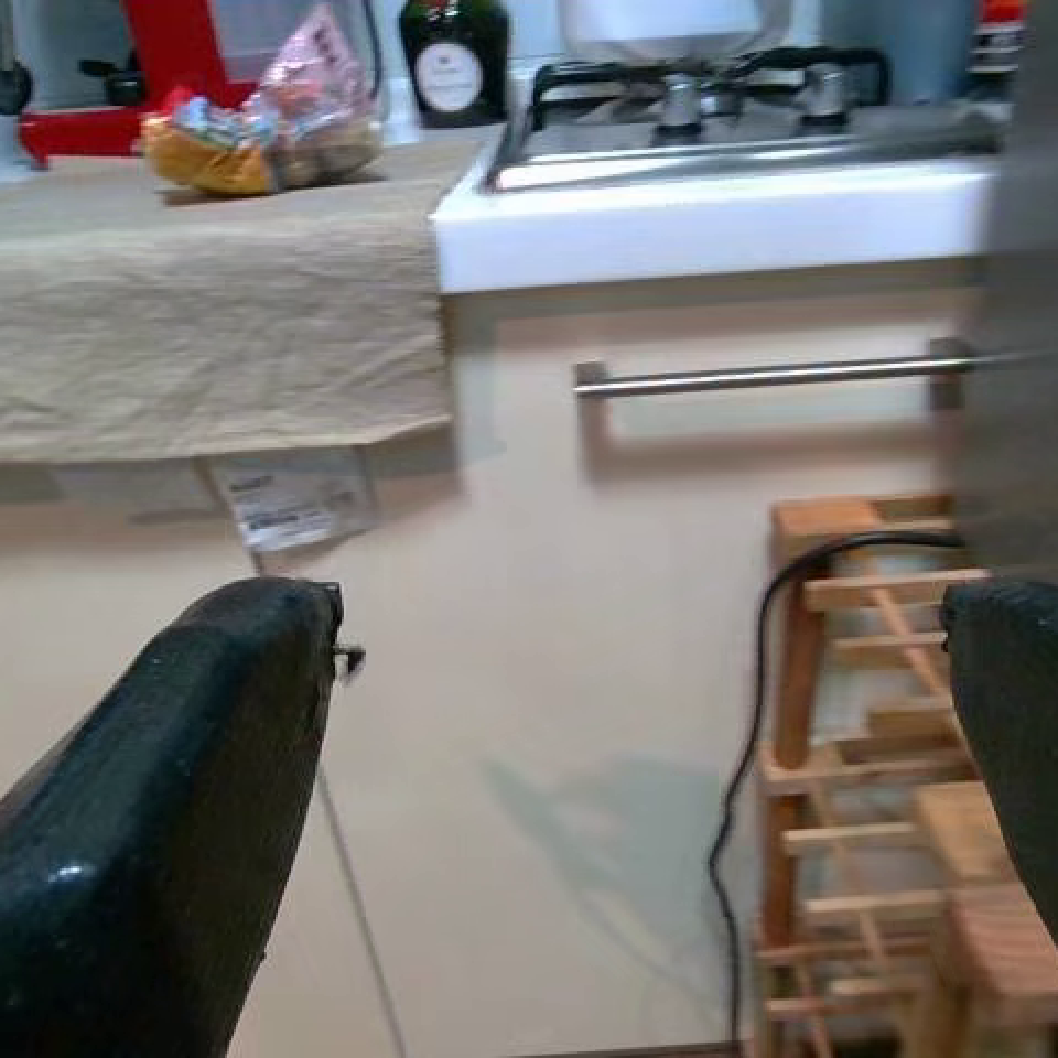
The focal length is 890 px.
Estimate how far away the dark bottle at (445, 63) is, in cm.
78.0
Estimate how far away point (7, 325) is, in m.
0.417
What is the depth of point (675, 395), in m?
0.455
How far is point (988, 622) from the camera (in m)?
0.093
